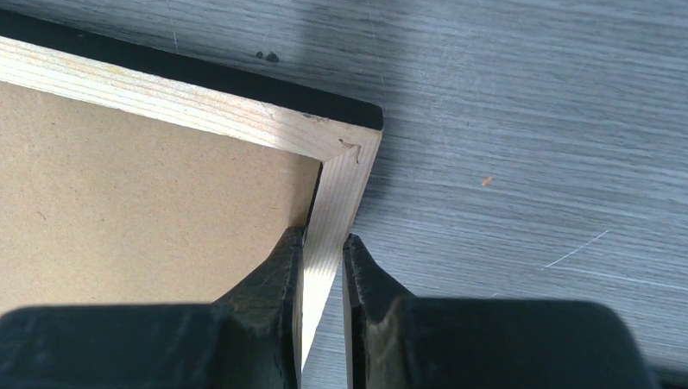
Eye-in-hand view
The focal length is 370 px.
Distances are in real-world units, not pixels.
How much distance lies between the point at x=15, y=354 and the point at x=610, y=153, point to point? 159 millimetres
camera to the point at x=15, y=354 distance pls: Estimated at 30 millimetres.
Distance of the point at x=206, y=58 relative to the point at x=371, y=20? Around 54 millimetres, point to point.
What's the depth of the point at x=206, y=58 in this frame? About 120 millimetres.
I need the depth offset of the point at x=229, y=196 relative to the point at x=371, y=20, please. I'd say 28 millimetres.
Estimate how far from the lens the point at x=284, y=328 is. About 66 millimetres from the camera.
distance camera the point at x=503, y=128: The depth is 128 millimetres.
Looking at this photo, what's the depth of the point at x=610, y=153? Depth: 131 millimetres.
